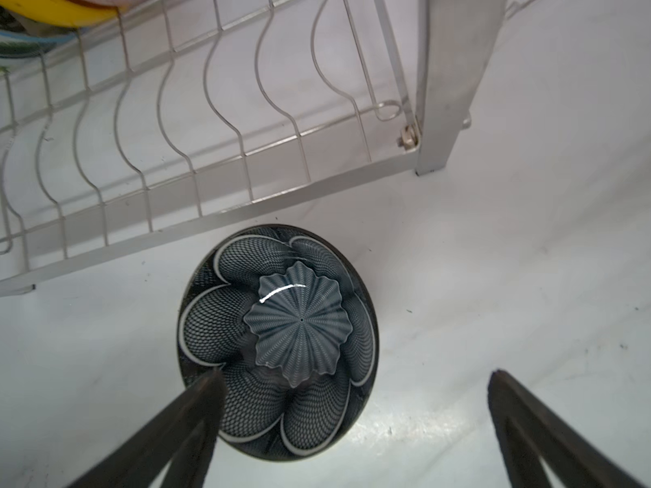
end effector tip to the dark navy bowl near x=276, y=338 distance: 0.113 m
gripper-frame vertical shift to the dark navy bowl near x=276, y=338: 0.062 m down
